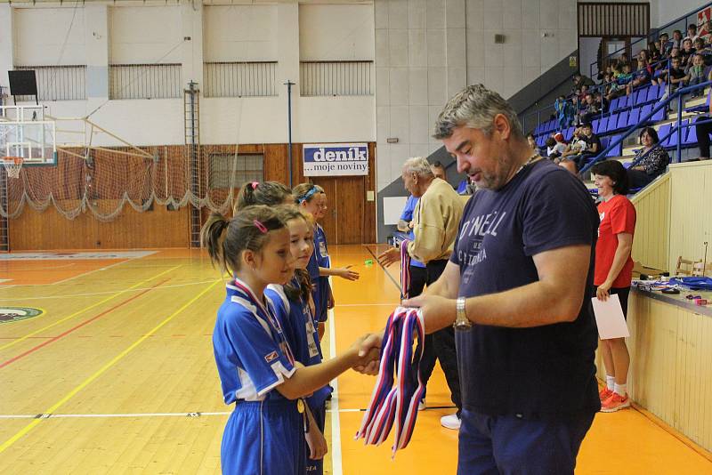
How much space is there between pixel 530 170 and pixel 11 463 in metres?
3.54

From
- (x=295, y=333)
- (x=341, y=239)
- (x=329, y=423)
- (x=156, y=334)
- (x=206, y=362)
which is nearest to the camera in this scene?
(x=295, y=333)

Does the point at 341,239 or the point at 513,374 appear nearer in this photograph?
the point at 513,374

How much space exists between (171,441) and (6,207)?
17909 millimetres

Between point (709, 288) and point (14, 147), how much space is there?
54.7 ft

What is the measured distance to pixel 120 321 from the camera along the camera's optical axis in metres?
8.05

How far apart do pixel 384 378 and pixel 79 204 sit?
19283 mm

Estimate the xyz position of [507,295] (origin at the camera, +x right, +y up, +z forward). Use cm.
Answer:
(40, -15, 165)

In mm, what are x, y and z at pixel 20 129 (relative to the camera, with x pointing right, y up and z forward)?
(-8179, 2639, 15242)

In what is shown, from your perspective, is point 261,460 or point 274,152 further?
point 274,152

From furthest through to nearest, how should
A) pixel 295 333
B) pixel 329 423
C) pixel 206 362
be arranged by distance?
1. pixel 206 362
2. pixel 329 423
3. pixel 295 333

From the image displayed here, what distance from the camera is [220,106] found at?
18938 millimetres

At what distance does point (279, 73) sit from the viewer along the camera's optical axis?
1892cm

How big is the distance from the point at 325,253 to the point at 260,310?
9.27ft

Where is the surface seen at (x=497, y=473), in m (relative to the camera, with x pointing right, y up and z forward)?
(0.43, -0.72, 1.90)

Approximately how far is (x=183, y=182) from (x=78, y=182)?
10.7 feet

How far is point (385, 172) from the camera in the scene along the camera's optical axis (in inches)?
752

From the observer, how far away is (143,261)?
1573 cm

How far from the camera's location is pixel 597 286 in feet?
14.7

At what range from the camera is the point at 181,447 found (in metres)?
3.95

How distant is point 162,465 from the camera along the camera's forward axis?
3.67 meters

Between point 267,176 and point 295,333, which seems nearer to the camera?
point 295,333

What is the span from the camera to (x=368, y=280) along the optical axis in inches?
458
